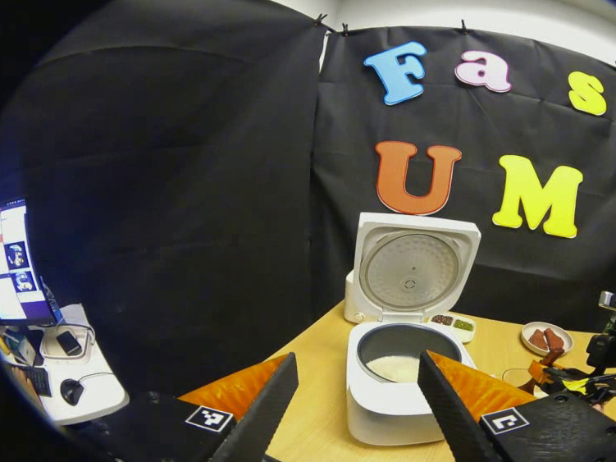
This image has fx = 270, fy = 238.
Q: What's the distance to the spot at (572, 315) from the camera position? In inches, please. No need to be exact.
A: 21
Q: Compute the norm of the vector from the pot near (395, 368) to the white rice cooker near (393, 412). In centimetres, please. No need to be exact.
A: 27
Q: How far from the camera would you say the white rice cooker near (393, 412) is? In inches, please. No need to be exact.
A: 8
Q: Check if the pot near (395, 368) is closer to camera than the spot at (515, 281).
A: yes
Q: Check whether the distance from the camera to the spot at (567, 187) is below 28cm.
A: no
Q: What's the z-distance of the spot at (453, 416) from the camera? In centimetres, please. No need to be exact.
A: 7
